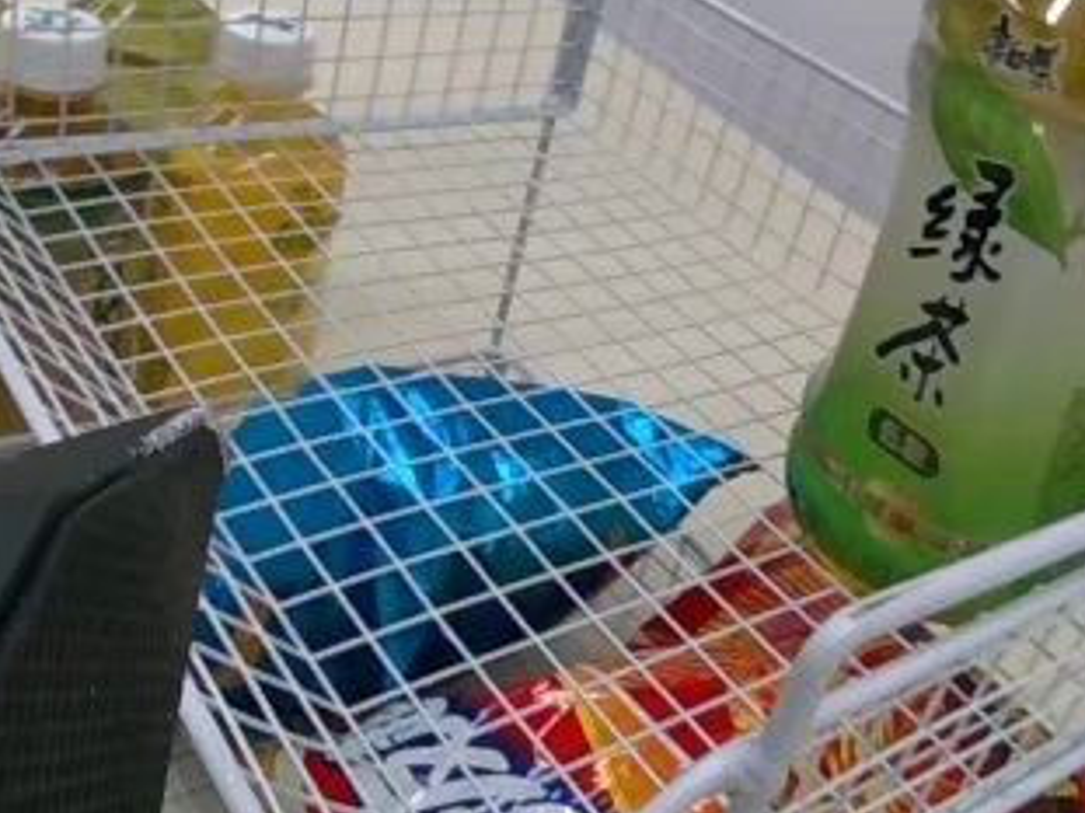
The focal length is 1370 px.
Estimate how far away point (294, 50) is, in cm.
39.6
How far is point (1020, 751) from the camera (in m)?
0.232
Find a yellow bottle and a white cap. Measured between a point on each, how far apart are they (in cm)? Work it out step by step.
Yellow bottle: pixel (245, 214), depth: about 40.1 cm
White cap: pixel (270, 54), depth: about 39.4 cm
Difference across the image: about 4.7 cm
Depth difference = 40.1 - 39.4 = 0.7 cm
Distance = sqrt(difference across the image^2 + depth difference^2) = sqrt(4.7^2 + 0.7^2) = 4.8 cm
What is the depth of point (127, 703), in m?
0.081
